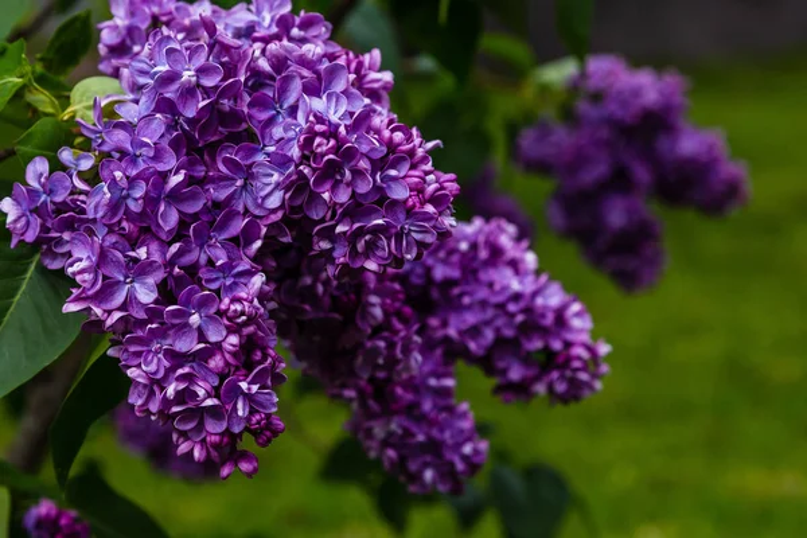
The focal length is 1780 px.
How wide does the hand have to open to take the lilac flower cluster near (427, 342)?
~9.5cm
Jaw opening for the branch near (46, 405)?
~1.5cm
what is distance of the branch near (46, 405) to the camera
~76.2cm
